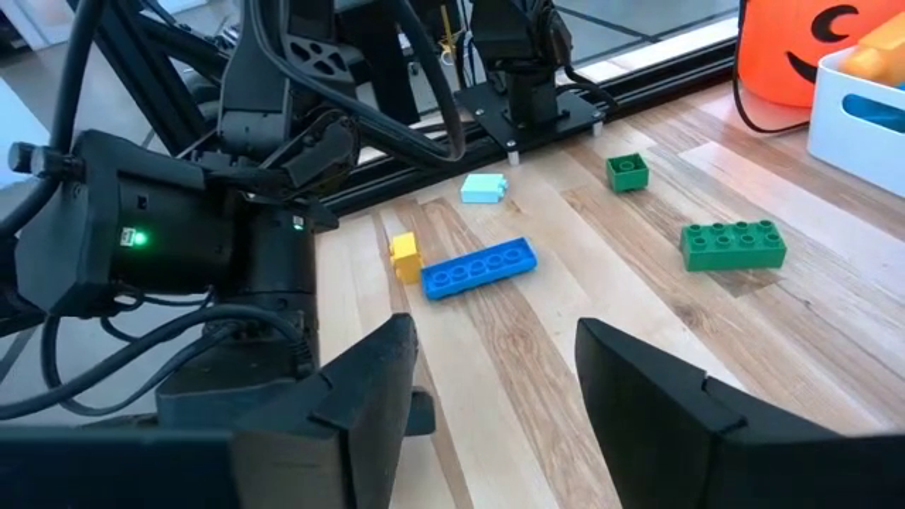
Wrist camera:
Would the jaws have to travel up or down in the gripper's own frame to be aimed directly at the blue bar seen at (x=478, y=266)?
down
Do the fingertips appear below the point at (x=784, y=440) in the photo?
no
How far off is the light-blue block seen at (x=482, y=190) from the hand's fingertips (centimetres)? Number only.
37.8
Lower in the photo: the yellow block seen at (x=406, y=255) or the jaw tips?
the jaw tips
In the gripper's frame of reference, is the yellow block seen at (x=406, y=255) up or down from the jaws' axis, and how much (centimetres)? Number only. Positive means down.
8.2
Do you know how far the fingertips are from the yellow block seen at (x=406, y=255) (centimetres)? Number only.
29.0
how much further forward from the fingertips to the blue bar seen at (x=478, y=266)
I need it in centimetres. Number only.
27.3
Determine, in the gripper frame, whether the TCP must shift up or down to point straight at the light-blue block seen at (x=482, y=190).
down
